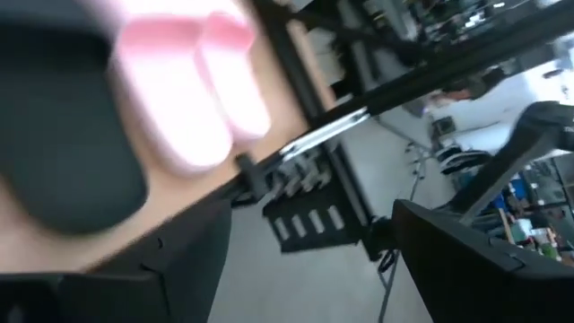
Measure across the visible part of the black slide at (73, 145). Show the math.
Physical size ≈ 13.1 cm
Edge pixels: (73, 30), (73, 232)
Apparent size = 232 - 30 = 202 px
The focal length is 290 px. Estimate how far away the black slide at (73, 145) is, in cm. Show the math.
Distance = focal length · physical size / apparent size = 290 · 13.1 / 202 = 18.8 cm
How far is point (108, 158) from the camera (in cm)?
21.2
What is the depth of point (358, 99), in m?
0.474
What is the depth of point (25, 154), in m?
0.177
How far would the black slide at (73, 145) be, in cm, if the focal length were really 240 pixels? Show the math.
Distance = focal length · physical size / apparent size = 240 · 13.1 / 202 = 15.6 cm
